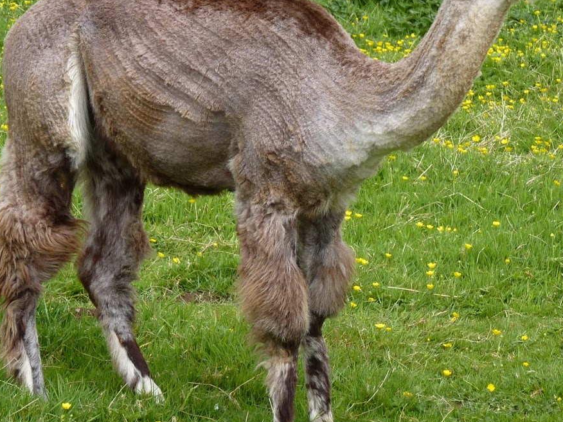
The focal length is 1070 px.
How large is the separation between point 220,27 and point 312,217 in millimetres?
962

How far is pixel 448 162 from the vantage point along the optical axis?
25.6 feet

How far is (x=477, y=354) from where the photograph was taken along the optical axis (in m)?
5.70

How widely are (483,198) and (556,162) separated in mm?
819

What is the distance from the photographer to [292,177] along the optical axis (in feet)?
15.1

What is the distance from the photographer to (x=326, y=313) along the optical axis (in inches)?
196

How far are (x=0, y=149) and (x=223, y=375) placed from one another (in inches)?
129

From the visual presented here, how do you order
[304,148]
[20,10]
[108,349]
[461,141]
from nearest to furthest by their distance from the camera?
[304,148] < [108,349] < [461,141] < [20,10]

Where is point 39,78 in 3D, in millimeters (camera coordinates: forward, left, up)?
(5012, 1118, 615)

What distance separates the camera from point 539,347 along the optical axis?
572 cm

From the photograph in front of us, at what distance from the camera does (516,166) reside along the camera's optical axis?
771 cm

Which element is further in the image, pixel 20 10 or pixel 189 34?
pixel 20 10

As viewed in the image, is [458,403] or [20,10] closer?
[458,403]

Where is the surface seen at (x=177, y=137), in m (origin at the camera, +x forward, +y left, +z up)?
(4.87, 0.47, 0.34)

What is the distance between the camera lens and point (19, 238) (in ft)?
16.6

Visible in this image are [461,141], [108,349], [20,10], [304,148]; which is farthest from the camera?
[20,10]

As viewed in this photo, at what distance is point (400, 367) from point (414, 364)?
10cm

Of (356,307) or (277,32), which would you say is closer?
(277,32)

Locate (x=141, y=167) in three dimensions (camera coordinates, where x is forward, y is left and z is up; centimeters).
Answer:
(512, 66, 21)

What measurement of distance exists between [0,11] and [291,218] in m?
6.32

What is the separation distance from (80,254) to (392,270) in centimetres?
198

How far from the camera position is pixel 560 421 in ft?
16.3

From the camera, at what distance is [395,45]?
387 inches
